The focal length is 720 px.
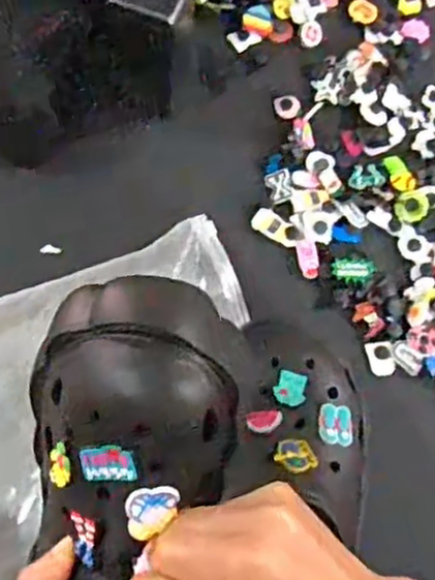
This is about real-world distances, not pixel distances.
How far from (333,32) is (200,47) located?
0.122m

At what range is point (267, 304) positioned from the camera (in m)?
0.568

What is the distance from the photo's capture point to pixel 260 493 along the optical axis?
332mm

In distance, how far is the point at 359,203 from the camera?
60.1 cm

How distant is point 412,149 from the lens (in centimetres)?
61.8

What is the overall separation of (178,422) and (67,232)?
0.288 m

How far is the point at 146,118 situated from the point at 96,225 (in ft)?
0.339

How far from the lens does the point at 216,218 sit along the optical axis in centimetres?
58.3

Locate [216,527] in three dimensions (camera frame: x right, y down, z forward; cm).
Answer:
(-0.1, 10.6, 32.3)

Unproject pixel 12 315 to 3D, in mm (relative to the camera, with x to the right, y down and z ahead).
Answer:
(-154, 19, 528)

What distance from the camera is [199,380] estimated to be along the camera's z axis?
33.1 centimetres

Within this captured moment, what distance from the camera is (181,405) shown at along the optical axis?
330 millimetres

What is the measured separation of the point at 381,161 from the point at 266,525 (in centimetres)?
38.1

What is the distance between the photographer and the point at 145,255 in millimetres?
556

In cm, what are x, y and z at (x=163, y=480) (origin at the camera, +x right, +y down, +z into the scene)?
(-2.6, 8.7, 33.2)

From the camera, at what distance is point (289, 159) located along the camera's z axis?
606mm
